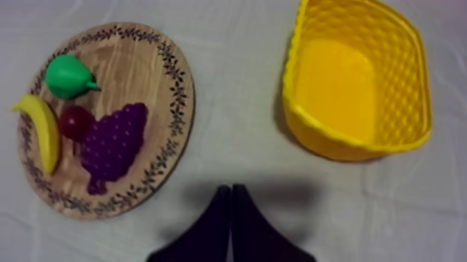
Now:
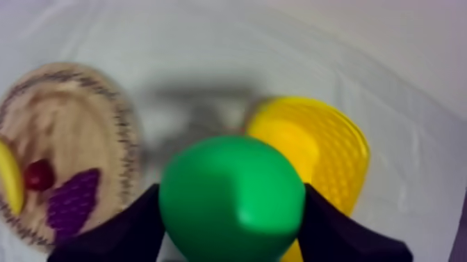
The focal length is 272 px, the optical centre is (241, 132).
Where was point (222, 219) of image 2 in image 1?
moved
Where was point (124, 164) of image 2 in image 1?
[173, 93]
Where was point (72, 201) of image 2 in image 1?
[114, 129]
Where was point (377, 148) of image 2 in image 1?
[426, 64]
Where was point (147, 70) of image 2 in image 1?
[189, 18]
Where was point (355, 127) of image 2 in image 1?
[395, 14]
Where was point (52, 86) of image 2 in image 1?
[95, 44]
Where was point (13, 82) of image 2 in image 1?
[55, 53]
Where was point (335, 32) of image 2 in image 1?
out of view
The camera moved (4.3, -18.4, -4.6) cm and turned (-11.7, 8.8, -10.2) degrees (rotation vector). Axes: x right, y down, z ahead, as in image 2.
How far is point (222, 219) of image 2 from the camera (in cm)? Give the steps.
In image 1: it moved, so can't triangulate
Depth by eye ≈ 9.6 cm
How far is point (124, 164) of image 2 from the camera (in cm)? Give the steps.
In image 1: (173, 93)
Lens distortion: too large to triangulate
Depth by eye ≈ 36.1 cm
